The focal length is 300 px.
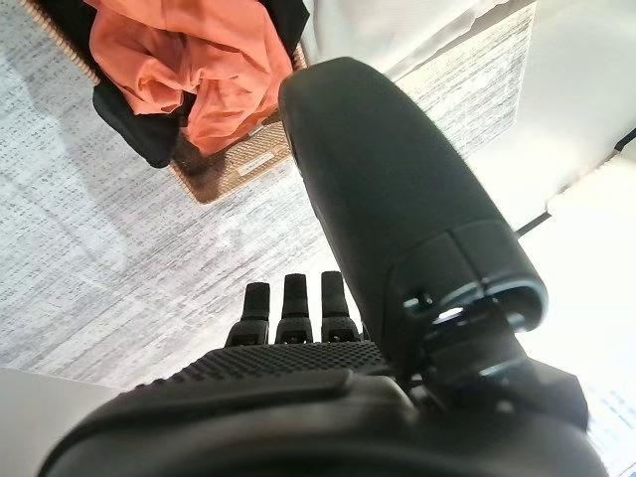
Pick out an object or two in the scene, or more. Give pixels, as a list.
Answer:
- red garment (194, 55)

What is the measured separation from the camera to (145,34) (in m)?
0.44

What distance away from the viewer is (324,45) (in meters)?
0.48
